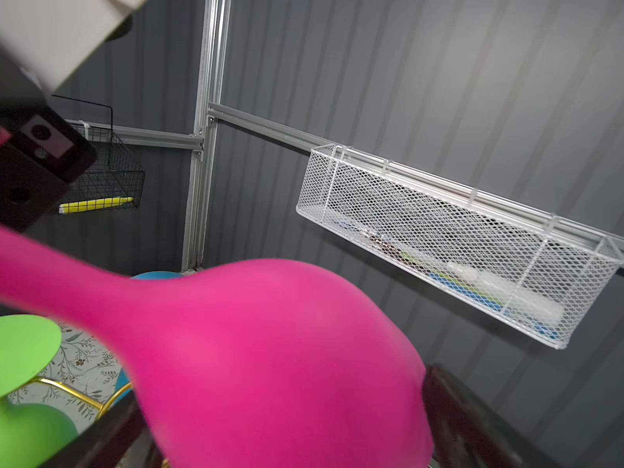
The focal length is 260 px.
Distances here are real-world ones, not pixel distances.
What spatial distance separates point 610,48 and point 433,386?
0.468 metres

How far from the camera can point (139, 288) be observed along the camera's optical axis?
6.6 cm

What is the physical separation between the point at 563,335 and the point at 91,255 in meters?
0.888

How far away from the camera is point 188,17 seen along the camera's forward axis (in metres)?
0.601

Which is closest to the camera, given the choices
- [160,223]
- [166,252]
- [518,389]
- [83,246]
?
[518,389]

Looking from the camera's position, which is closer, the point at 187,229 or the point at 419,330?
the point at 419,330

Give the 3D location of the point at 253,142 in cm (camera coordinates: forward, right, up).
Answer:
(66.7, -15.3, 22.0)

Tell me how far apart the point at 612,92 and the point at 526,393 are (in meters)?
0.414

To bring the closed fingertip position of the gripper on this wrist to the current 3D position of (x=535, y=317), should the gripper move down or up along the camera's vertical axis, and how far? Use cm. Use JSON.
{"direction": "down", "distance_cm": 4.1}

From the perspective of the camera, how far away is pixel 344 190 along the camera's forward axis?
0.420 metres

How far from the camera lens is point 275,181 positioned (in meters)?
0.651

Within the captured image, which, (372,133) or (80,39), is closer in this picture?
(80,39)

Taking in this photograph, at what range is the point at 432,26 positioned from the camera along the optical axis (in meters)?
0.414

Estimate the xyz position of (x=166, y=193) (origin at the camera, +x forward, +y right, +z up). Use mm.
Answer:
(726, -413, 109)

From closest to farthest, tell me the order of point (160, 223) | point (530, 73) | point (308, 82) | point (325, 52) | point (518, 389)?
1. point (530, 73)
2. point (518, 389)
3. point (325, 52)
4. point (308, 82)
5. point (160, 223)

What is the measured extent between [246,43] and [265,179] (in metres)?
0.309

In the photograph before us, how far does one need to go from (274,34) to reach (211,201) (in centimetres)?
45.6

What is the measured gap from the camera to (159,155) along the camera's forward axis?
2.196 feet

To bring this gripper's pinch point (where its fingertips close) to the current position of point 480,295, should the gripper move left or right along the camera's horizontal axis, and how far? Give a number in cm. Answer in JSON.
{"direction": "right", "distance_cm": 21.5}

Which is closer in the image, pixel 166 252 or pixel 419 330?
pixel 419 330

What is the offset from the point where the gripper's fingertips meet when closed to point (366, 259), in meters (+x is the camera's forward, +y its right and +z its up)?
(0.458, 0.115, -0.001)

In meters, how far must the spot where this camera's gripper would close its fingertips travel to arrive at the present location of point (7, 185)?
0.137

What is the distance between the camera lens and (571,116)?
35.2 centimetres

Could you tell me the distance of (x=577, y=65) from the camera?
34.0 cm

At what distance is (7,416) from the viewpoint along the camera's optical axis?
0.625 ft

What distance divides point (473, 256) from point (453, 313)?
0.502 ft

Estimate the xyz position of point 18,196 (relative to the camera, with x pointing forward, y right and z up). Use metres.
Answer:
(0.106, -0.124, 0.015)
